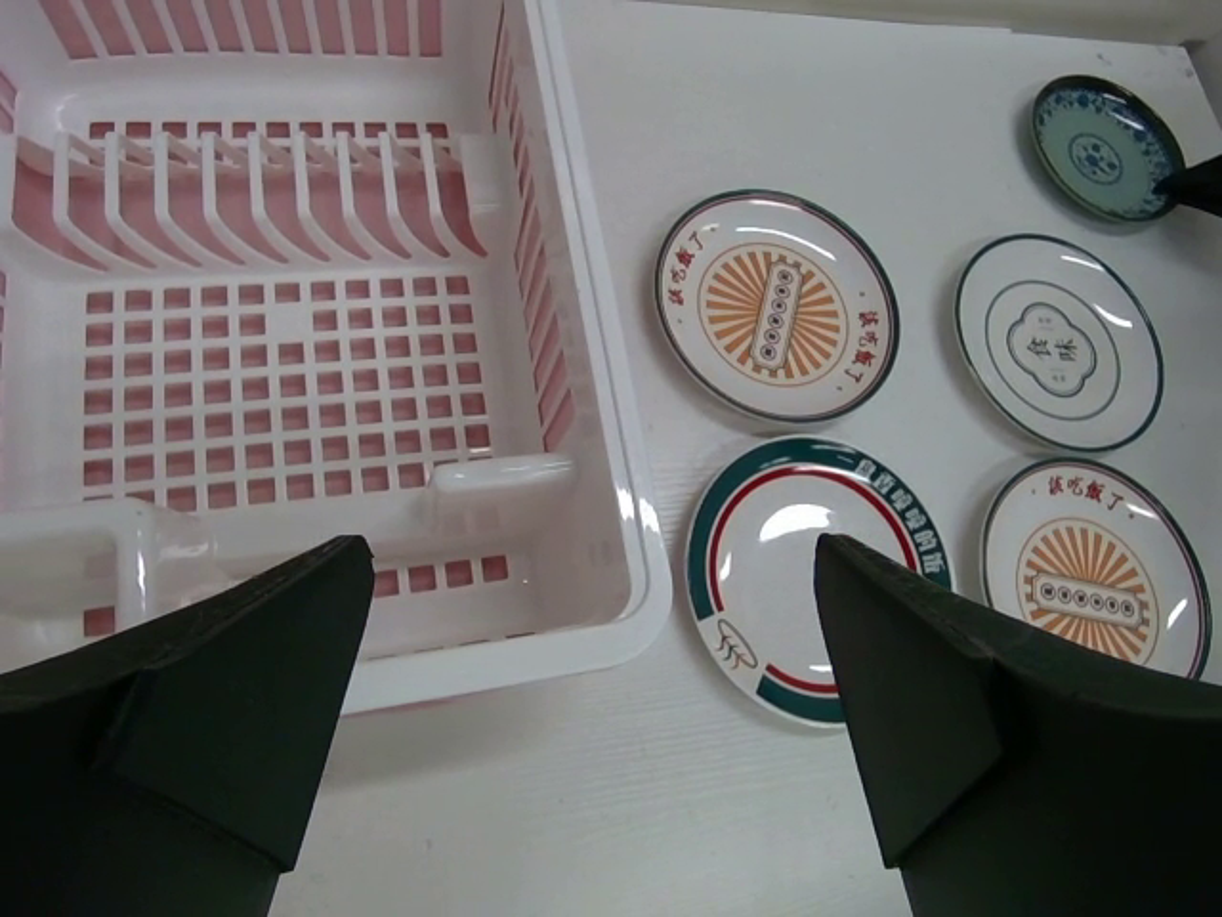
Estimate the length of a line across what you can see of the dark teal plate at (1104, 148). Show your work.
Real size ≈ 15.0 cm
Edge pixels: (1045, 88), (1168, 211)
Size in pixels = √((1168 - 1045)² + (211 - 88)²) = 174 px
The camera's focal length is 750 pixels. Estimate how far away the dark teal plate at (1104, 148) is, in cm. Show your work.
Depth = focal length × real size / size in pixels = 750 × 15.0 / 174 = 64.7 cm
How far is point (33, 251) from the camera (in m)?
0.391
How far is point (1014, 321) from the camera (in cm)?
56.9
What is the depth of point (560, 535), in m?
0.380
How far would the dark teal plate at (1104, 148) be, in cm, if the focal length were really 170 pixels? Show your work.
Depth = focal length × real size / size in pixels = 170 × 15.0 / 174 = 14.7 cm
